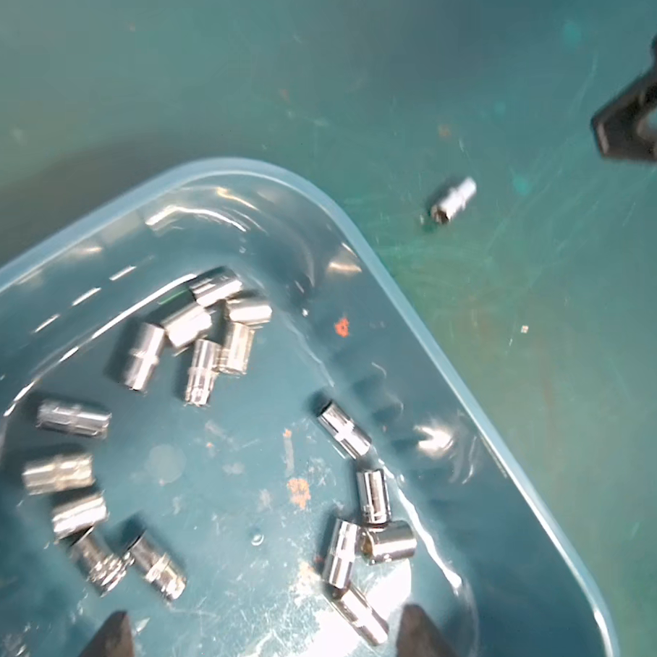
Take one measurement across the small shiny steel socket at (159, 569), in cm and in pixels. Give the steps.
Actual size ~ 2.7 cm
Edges: (131, 544), (183, 590)
Apparent size = sqrt((183 - 131)**2 + (590 - 544)**2) = 69 px
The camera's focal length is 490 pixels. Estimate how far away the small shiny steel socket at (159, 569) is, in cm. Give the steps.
Depth = focal length * actual size / apparent size = 490 * 2.7 / 69 = 19.2 cm
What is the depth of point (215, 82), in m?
0.231
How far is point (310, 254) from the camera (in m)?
0.187
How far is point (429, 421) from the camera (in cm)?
18.7
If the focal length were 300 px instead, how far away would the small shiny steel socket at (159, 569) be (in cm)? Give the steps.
Depth = focal length * actual size / apparent size = 300 * 2.7 / 69 = 11.7 cm
